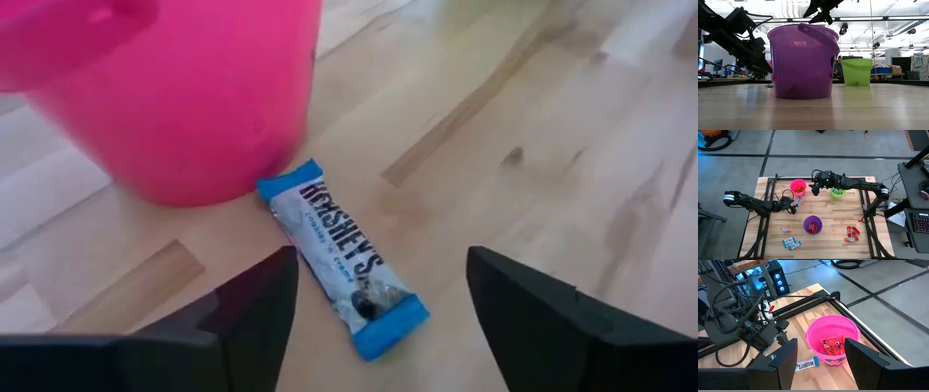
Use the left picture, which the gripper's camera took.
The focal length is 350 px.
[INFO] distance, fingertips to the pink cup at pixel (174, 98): 3 inches
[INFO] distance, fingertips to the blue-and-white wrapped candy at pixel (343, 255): 2 inches
